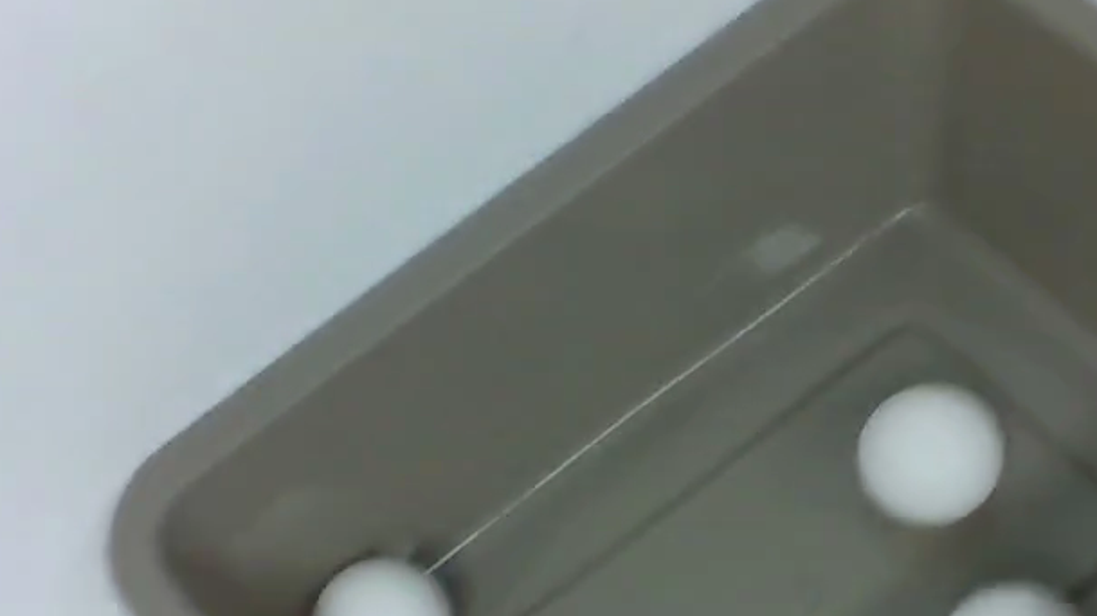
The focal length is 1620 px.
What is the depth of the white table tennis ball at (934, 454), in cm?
44.4
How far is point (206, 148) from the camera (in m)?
0.38
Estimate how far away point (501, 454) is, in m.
0.49
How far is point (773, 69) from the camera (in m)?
0.46
